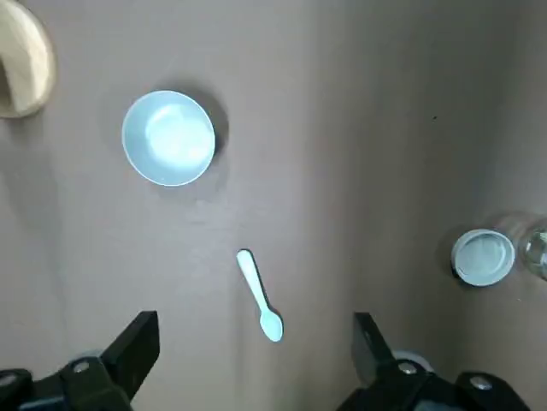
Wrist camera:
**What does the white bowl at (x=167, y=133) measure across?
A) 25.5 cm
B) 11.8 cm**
B

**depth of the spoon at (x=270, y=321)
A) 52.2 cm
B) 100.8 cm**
A

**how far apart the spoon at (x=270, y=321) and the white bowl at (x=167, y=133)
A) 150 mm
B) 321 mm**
B

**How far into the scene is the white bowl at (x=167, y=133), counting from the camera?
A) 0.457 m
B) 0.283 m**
A

